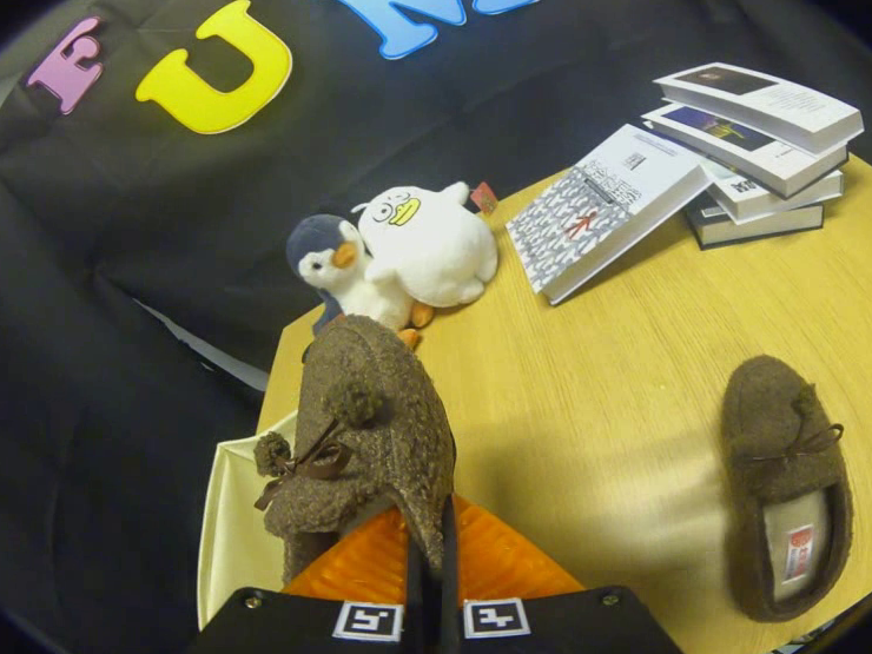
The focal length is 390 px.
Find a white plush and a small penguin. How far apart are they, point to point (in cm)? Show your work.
White plush: at (430, 242), depth ≈ 45.4 cm
Small penguin: at (325, 253), depth ≈ 44.4 cm
Difference in the image plane ≈ 12.8 cm
Depth difference = 45.4 - 44.4 = 1.0 cm
Distance = √(difference in the image plane² + depth difference²) = √(12.8² + 1.0²) = 12.8 cm
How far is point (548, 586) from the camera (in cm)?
8.0
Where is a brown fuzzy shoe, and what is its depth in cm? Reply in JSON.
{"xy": [368, 462], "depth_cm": 13.0}
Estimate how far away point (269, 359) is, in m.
1.084
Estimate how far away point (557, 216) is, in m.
0.439
